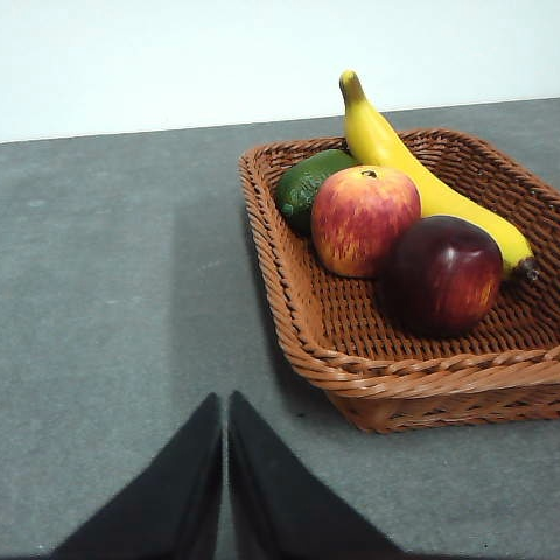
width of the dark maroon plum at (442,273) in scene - 5.9 cm.
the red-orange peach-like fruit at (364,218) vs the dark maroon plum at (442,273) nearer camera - The dark maroon plum.
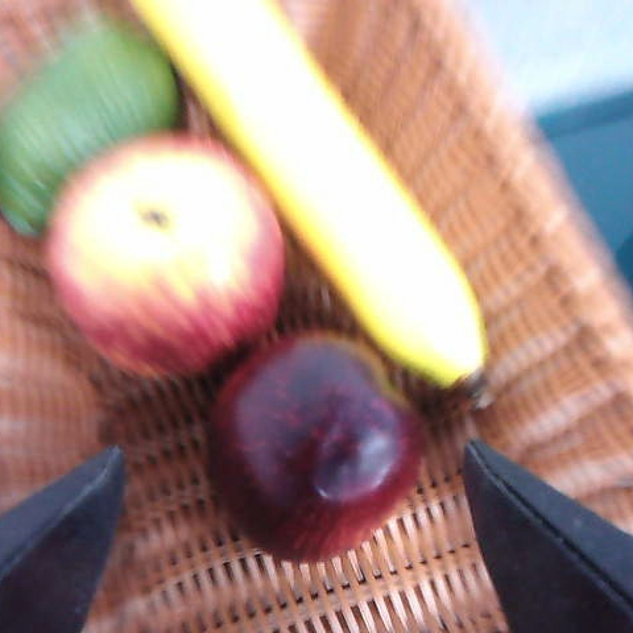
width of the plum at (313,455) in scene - 5.5 cm.
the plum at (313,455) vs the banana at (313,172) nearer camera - The plum.
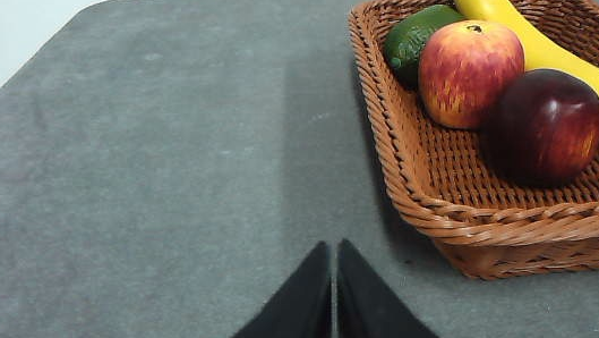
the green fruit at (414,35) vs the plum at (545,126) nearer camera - The plum.
